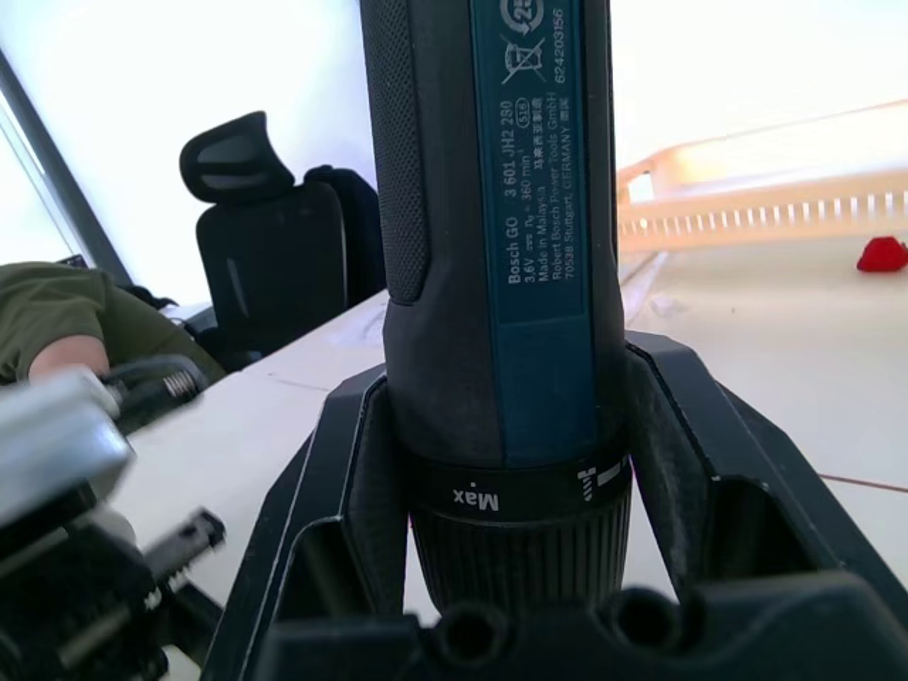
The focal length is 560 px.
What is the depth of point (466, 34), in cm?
6.3
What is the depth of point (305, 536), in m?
0.060
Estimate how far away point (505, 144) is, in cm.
6.6
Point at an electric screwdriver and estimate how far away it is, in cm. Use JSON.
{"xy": [490, 91], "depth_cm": 6.4}
